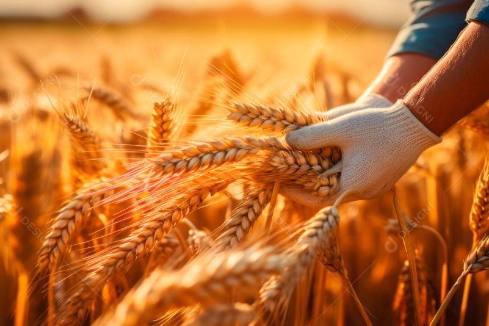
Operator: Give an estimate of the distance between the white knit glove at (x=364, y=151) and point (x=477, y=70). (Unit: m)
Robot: 0.126 m
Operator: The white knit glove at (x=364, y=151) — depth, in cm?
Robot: 48.3 cm
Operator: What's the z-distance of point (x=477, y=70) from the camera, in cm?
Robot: 44.8 cm
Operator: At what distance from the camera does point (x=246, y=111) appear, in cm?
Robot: 46.4 cm
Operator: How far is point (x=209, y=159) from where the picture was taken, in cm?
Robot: 41.6 cm
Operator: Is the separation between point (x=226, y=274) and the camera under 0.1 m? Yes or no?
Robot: No
